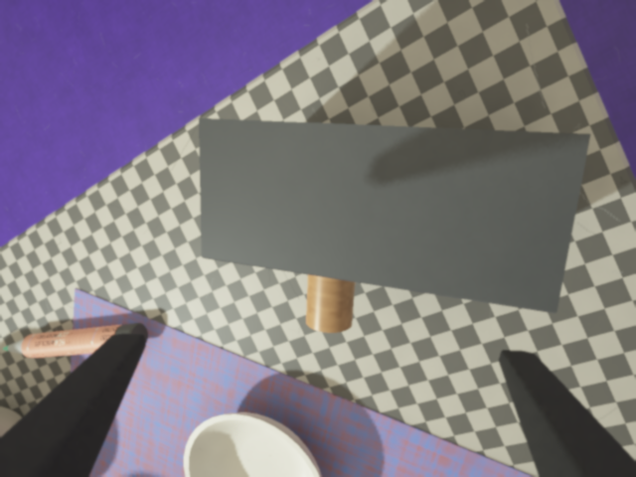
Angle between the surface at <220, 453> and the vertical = 50°
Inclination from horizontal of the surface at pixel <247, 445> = 0°
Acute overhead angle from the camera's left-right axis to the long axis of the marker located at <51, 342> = 13°
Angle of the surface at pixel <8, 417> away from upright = 41°
